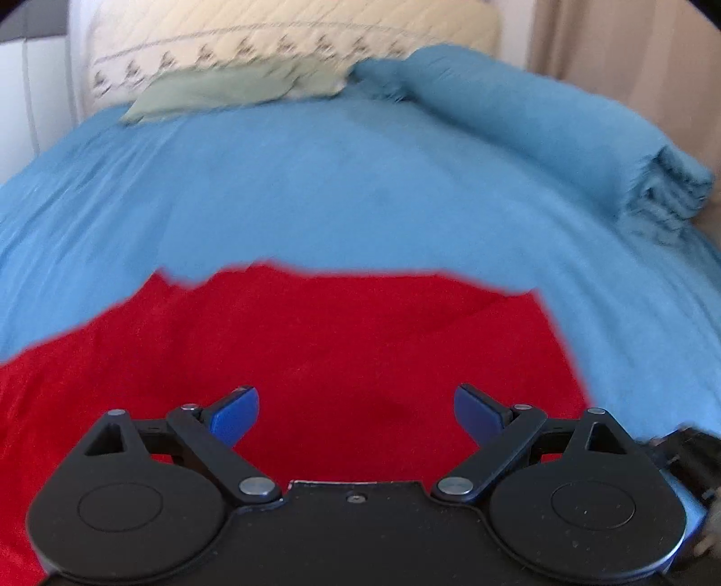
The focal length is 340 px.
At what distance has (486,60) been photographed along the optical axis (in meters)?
0.572

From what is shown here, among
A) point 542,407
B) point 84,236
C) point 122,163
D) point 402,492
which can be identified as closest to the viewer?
point 402,492

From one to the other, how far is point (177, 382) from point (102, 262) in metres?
0.161

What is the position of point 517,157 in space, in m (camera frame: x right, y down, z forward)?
(0.292, -0.271, 0.509)

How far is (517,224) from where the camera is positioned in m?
0.326

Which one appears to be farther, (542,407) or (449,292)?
(449,292)

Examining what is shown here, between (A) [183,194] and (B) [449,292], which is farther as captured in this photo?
(A) [183,194]

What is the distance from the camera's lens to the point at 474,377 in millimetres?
176

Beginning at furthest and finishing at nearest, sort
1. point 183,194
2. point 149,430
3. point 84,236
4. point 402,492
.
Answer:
point 183,194
point 84,236
point 149,430
point 402,492

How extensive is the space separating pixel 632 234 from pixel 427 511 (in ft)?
1.709

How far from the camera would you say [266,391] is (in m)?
0.158

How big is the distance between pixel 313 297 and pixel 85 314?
0.554 feet

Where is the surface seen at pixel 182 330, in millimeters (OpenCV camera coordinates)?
(-103, 13, 180)

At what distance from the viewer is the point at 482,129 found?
0.590 m

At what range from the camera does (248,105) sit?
73.0 cm

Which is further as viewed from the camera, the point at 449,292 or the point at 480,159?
the point at 480,159

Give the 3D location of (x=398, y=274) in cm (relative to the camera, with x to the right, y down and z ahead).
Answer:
(3.1, -2.4, 23.9)

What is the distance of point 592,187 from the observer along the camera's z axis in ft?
1.262

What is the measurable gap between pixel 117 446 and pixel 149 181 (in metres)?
0.395

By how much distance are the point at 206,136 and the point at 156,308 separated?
0.456 metres

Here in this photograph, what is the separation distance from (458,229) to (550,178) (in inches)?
11.81

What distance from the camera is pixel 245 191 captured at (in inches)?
13.00

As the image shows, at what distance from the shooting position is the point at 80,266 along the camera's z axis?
0.722ft
